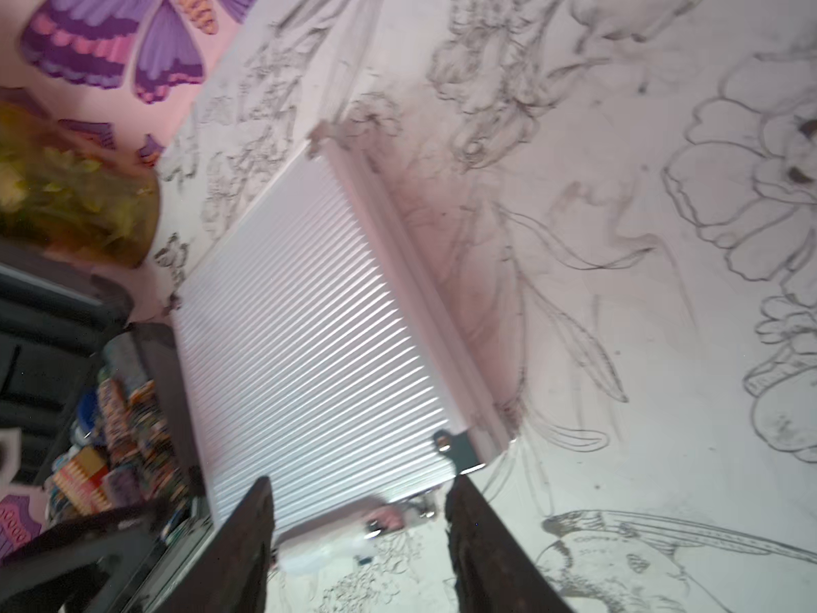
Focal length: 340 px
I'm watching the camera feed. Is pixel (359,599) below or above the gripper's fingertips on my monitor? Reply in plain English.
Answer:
Pixel (359,599) appears below the gripper's fingertips in the picture.
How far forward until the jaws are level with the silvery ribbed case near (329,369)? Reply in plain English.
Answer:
Roughly 9.8 centimeters.
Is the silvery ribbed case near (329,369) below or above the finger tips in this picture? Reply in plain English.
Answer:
In the picture, the silvery ribbed case near (329,369) is above the finger tips.
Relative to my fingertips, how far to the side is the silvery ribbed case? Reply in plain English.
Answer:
Estimate: 1.9 centimeters to the left.
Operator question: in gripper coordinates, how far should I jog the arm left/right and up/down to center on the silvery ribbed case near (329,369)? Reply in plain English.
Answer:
It's 1.9 centimeters to the left and 3.3 centimeters down.
